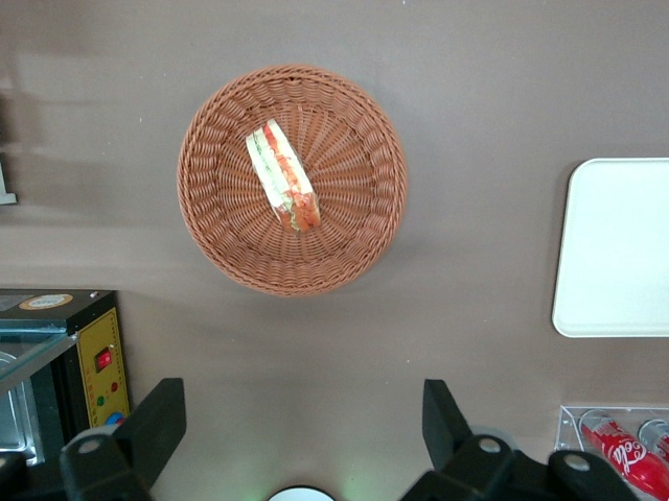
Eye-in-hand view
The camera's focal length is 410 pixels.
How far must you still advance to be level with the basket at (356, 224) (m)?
0.416 m.
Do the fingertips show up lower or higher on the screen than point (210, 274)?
Lower.
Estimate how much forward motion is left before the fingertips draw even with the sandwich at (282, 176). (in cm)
32.0 cm.
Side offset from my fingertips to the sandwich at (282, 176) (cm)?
Left 4.8 cm.
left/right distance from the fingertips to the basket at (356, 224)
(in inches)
Right 1.7 in.
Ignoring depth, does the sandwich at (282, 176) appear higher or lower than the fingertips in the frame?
Higher.
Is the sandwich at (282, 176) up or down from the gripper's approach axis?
Up.
